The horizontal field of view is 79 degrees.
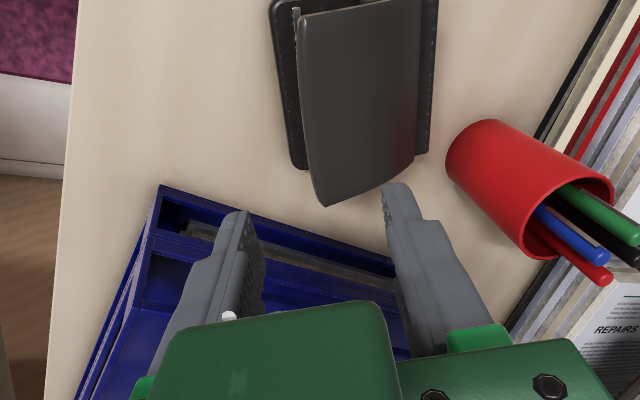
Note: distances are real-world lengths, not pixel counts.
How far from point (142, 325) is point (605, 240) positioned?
30.2cm

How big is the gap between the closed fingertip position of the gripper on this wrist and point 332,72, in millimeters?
85

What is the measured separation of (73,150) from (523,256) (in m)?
0.43

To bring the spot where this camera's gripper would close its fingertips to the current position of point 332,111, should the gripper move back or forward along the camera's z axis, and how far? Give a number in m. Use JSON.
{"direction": "forward", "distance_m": 0.049}

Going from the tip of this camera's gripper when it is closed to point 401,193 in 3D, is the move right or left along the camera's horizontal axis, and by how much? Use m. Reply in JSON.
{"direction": "right", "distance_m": 0.029}

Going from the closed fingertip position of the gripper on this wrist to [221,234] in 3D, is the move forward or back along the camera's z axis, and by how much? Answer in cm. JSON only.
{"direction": "back", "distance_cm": 1.8}

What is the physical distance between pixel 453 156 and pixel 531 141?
0.06 m

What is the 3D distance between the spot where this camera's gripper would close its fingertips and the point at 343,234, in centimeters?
19.1

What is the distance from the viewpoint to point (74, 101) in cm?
24.0

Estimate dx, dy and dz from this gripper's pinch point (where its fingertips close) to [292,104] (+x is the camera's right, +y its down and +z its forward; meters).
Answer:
(-0.018, -0.074, 0.099)

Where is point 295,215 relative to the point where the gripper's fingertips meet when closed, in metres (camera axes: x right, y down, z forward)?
(-0.021, 0.002, 0.166)

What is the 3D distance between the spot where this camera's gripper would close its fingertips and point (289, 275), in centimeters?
11.8

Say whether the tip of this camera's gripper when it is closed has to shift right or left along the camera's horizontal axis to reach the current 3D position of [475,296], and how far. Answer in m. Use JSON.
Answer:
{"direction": "right", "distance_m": 0.037}

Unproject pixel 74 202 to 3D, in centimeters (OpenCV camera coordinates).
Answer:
(-17.3, 0.2, 27.4)

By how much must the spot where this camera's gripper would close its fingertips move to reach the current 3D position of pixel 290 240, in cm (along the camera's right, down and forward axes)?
(-2.5, 2.4, 17.5)

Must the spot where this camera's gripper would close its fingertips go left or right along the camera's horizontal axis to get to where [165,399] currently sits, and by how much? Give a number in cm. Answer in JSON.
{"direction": "left", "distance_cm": 1.9}

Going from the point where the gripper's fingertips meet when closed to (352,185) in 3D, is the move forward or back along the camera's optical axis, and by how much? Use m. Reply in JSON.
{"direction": "forward", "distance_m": 0.080}

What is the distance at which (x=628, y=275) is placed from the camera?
0.39 meters

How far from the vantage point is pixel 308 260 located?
0.34 metres

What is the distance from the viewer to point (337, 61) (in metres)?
0.20
